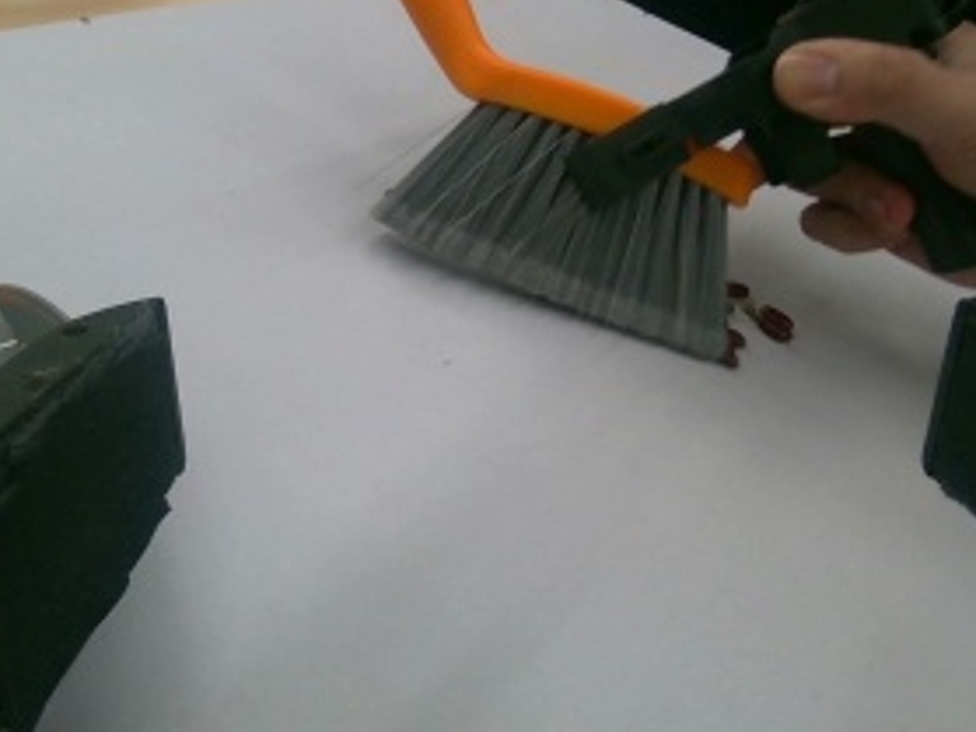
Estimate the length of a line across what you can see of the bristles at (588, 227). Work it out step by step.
Physical size: about 12.6 cm
Endpoints: (420, 161), (726, 281)
Apparent size = sqrt((726 - 420)^2 + (281 - 161)^2) = 329 px
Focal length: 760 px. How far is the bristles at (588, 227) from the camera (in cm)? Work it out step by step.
Distance from the camera = focal length * physical size / apparent size = 760 * 12.6 / 329 = 29.1 cm
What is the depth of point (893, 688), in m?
0.203
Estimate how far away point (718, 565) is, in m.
0.222
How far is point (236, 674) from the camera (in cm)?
17.1
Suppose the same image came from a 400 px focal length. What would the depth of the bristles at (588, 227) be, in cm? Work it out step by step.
Distance from the camera = focal length * physical size / apparent size = 400 * 12.6 / 329 = 15.3 cm
